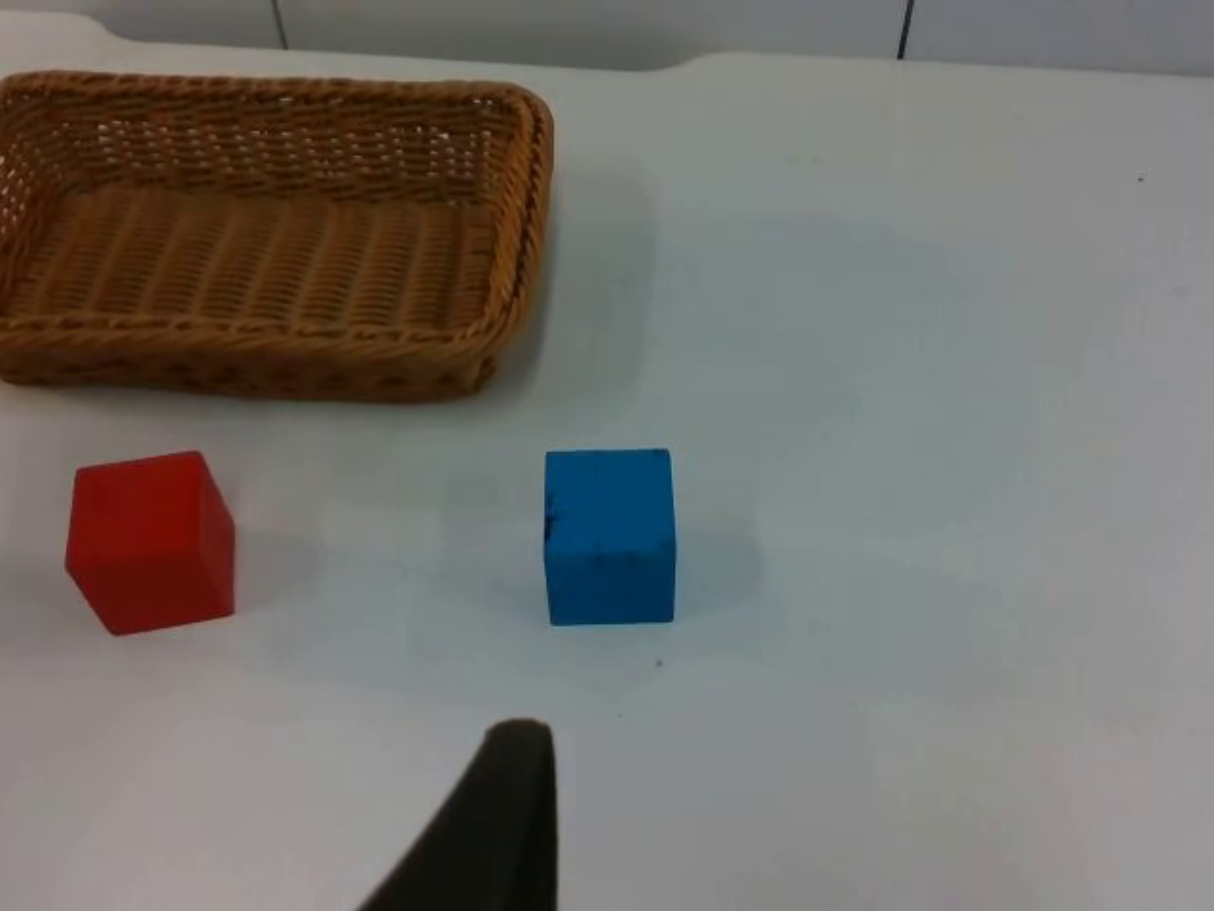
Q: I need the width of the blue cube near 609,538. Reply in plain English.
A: To fit around the blue cube near 609,538, the fingers should spread 4.8cm.
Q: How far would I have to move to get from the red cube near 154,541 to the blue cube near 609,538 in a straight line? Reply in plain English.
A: The distance separating the red cube near 154,541 and the blue cube near 609,538 is roughly 16.5cm.
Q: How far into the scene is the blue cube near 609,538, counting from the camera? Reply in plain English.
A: Measured from the camera, the blue cube near 609,538 is 42.2cm away.
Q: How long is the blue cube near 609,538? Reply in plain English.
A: Judging from the image, the blue cube near 609,538 is about 6.8cm long.
